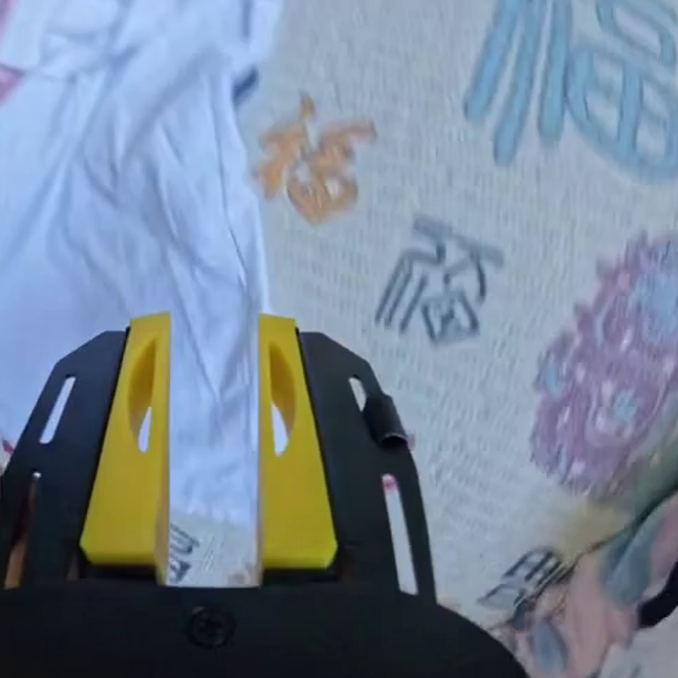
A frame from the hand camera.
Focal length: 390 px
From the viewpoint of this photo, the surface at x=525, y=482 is 21 centimeters away.
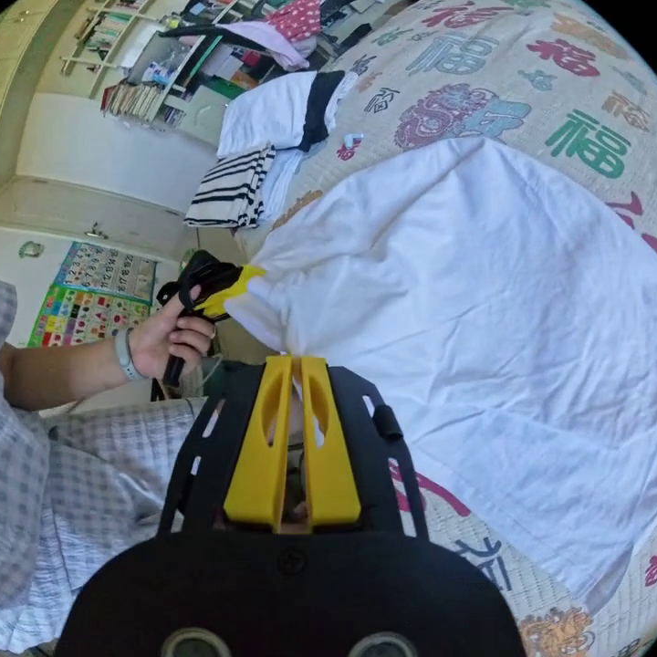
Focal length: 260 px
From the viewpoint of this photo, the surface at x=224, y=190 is 42 centimeters away.
